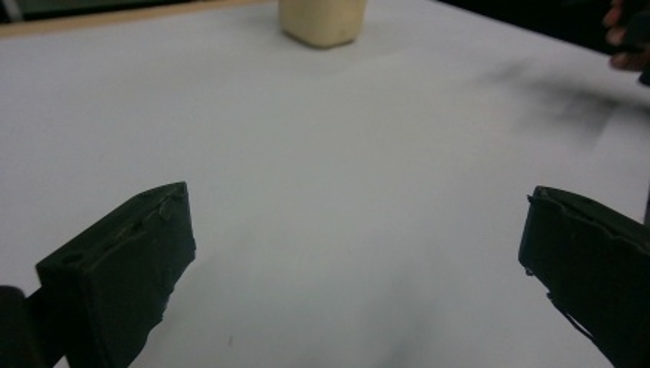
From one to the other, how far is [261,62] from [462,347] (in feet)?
0.987

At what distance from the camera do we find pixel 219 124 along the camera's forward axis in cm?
24.9

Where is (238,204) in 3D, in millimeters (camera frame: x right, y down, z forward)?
(-49, 12, 192)

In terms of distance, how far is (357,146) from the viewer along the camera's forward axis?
251 mm

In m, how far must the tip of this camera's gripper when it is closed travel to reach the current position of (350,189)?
0.103

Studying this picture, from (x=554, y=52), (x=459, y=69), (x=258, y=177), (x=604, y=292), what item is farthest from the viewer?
(x=554, y=52)

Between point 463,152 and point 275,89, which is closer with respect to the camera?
point 463,152

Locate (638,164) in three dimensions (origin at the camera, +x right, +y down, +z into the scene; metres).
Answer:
(0.275, -0.016, 0.288)

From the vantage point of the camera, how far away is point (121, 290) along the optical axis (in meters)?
0.062

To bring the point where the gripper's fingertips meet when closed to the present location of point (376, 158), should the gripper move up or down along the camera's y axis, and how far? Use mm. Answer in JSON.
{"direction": "up", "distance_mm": 25}

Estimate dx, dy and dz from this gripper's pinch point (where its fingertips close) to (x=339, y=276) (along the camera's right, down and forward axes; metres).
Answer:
(-0.003, 0.040, 0.053)

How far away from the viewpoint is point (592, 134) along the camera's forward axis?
1.042ft

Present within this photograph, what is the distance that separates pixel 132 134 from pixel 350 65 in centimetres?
23.0

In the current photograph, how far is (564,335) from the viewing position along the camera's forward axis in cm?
15.9

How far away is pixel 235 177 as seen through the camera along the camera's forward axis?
209 mm

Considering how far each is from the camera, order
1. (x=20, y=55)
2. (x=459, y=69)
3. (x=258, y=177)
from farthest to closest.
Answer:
(x=459, y=69) > (x=20, y=55) > (x=258, y=177)

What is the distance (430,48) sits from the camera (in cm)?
43.9

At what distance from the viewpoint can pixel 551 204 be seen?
77 mm

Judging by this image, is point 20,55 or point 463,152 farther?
point 20,55

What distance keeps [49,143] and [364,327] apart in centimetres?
22.1

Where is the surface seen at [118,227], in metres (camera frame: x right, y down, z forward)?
(-0.041, 0.009, 0.067)

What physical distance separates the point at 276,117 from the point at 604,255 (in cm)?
23.1

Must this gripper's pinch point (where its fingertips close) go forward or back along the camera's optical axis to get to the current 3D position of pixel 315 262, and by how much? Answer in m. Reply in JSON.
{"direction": "forward", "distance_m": 0.058}

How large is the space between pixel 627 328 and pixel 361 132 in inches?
8.51

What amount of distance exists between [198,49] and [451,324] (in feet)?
1.097

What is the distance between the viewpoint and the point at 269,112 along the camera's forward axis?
270mm
